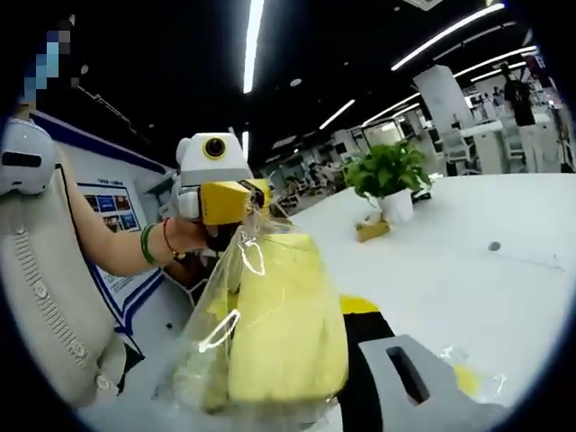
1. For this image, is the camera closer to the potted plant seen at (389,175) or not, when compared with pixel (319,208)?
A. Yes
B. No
A. Yes
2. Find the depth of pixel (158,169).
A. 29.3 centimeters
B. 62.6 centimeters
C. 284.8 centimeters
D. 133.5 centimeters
C. 284.8 centimeters
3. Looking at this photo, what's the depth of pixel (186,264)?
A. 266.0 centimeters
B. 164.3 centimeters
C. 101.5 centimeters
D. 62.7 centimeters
B. 164.3 centimeters
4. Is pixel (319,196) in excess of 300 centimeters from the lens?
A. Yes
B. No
A. Yes
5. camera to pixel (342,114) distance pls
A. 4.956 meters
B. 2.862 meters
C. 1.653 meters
A. 4.956 meters
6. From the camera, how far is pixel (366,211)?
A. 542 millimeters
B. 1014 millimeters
B. 1014 millimeters
